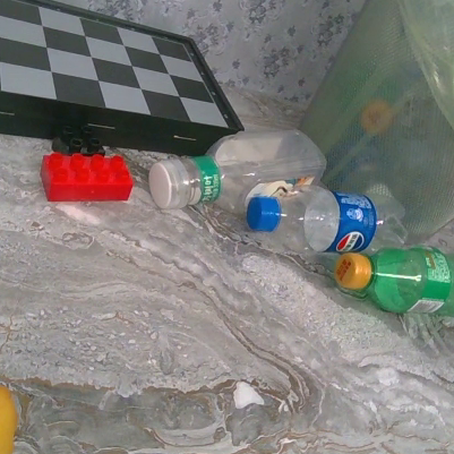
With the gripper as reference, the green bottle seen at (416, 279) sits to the right.
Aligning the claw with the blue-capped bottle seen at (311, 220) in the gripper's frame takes 6.8 centimeters to the right and 7.8 centimeters down.
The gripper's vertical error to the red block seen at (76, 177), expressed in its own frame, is 2.7 centimeters down.
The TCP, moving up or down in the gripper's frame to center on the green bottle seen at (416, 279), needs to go 11.5 centimeters down.
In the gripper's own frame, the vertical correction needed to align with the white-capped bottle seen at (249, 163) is 3.2 centimeters down.
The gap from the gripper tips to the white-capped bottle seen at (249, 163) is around 31.0 centimeters.
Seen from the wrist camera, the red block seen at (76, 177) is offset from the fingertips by 11.8 centimeters to the left.
